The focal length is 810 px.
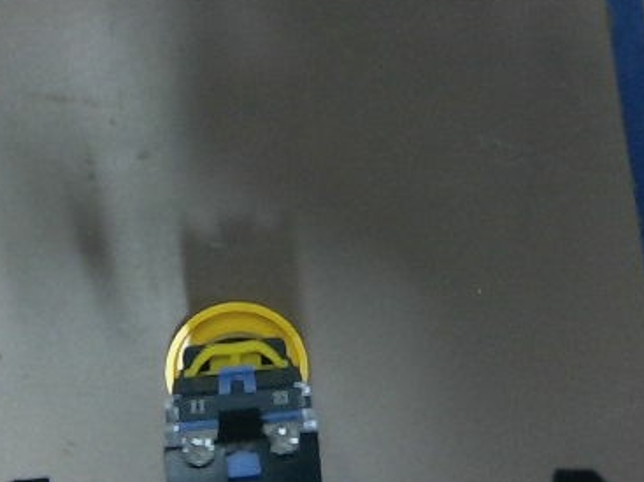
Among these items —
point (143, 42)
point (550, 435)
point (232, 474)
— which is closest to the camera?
point (232, 474)

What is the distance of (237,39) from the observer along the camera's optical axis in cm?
20.7

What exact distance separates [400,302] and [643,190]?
7.2cm

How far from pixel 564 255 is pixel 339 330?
0.214 ft

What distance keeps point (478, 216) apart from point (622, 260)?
4.3 centimetres

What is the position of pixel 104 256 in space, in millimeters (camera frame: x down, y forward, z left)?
(4, 216, 59)

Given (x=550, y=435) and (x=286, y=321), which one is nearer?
(x=286, y=321)

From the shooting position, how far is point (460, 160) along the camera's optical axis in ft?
0.732

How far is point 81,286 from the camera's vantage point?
0.217 meters

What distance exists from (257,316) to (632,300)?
0.105 m

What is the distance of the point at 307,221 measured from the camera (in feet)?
0.727

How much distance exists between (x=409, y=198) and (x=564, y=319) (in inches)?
2.24

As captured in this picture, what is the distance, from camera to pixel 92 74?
0.204 m

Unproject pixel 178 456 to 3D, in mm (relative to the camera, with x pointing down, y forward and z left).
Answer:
(40, 152, 27)

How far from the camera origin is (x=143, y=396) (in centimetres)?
22.7

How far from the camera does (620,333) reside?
242 mm

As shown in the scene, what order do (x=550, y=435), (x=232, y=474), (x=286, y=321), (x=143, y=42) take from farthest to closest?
(x=550, y=435) → (x=286, y=321) → (x=143, y=42) → (x=232, y=474)

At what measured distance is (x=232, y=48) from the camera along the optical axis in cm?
20.8

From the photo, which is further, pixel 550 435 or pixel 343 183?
pixel 550 435

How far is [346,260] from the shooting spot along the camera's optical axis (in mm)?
225

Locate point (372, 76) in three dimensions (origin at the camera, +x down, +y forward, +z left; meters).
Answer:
(-0.043, 0.214, -0.013)

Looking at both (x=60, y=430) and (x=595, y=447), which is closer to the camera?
(x=60, y=430)
